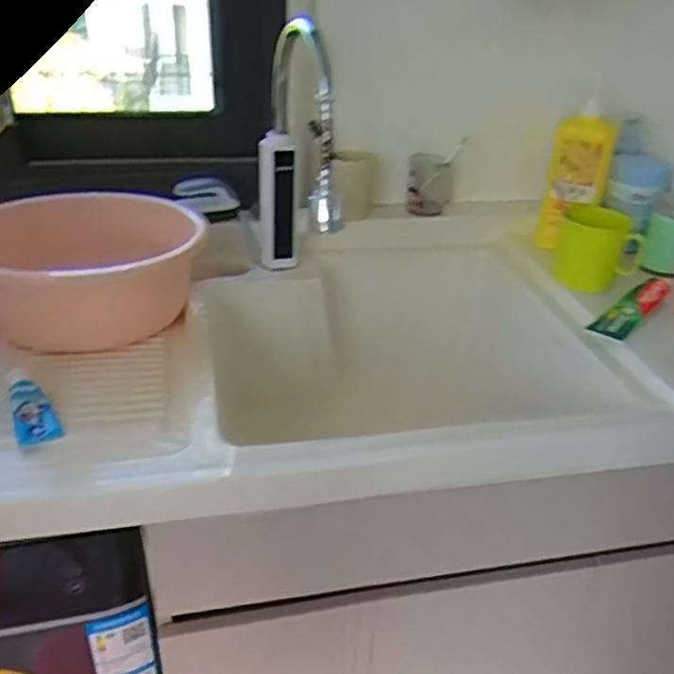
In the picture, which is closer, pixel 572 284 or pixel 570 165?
pixel 570 165

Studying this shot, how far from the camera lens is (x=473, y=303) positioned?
49.13 inches

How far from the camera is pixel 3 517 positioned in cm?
66.0

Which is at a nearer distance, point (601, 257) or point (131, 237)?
point (131, 237)

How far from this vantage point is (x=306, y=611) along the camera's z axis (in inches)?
33.04

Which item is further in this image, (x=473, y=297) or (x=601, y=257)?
(x=473, y=297)

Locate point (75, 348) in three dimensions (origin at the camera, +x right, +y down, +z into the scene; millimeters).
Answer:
(-341, 15, 882)

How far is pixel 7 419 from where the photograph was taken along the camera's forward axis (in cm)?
74.1

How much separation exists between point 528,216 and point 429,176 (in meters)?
0.206

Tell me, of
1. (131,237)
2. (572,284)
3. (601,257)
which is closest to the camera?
(131,237)

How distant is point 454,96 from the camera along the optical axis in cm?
117.9

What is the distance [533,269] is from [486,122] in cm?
27.5

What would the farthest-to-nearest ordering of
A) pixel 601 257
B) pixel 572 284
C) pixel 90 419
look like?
pixel 572 284 > pixel 601 257 > pixel 90 419

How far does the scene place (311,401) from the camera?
3.957 feet

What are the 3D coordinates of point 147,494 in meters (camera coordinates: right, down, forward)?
(-0.190, 0.158, 0.679)

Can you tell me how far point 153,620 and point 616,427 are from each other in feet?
1.908

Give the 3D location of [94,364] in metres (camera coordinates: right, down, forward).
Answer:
(-0.306, 0.035, 0.855)

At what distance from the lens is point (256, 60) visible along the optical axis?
114.5cm

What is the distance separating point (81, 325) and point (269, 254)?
0.331 metres

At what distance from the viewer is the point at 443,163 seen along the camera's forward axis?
115.1 cm

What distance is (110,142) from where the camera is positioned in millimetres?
1128

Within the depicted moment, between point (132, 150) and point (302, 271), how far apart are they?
0.363 meters

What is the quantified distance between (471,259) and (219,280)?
0.435 meters
